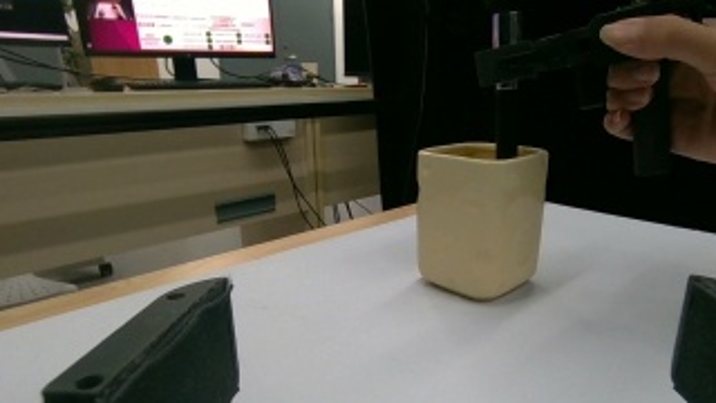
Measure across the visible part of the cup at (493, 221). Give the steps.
True size ≈ 9.6 cm
Edge pixels: (416, 218), (539, 224)
Size in pixels = sqrt((539 - 416)^2 + (224 - 218)^2) = 123 px
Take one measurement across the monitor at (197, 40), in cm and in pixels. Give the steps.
True size ≈ 59.2 cm
Edge pixels: (83, 40), (274, 40)
Size in pixels = 274 - 83 = 191 px
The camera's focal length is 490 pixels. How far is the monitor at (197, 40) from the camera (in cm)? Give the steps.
Depth = focal length * true size / size in pixels = 490 * 59.2 / 191 = 151.9 cm
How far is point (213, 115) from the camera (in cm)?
111.8
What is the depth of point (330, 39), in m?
3.14
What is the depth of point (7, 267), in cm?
118.4
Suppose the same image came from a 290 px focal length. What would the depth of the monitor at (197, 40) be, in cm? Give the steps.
Depth = focal length * true size / size in pixels = 290 * 59.2 / 191 = 89.9 cm
